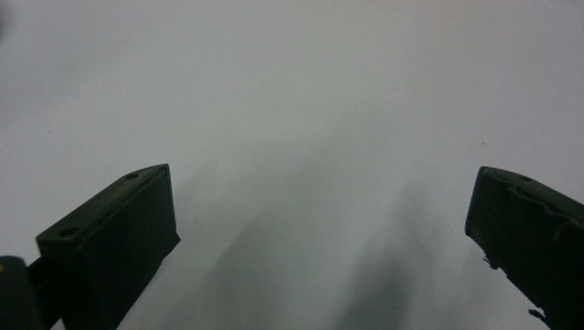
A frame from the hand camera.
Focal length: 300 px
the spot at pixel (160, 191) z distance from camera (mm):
82
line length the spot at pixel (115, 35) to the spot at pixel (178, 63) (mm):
51
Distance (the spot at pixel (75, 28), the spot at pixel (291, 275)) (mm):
202
